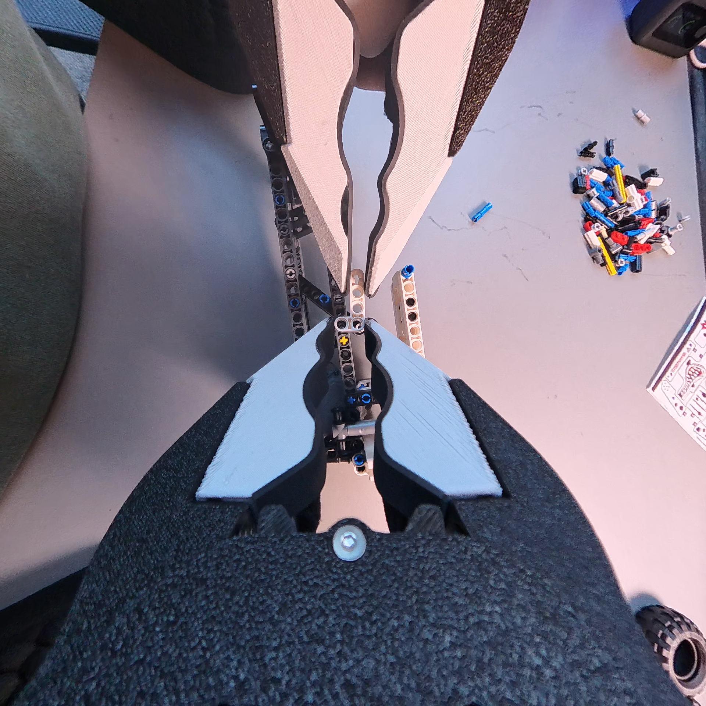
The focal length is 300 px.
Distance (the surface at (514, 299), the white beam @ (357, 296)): 0.18 m
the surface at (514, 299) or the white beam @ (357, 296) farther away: the surface at (514, 299)
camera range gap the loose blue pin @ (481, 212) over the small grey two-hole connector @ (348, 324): 0.11 m
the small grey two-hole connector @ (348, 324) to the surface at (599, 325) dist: 0.27 m
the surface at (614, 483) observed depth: 0.26 m
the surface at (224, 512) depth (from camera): 0.06 m
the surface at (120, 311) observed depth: 0.20 m
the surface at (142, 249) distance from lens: 0.20 m
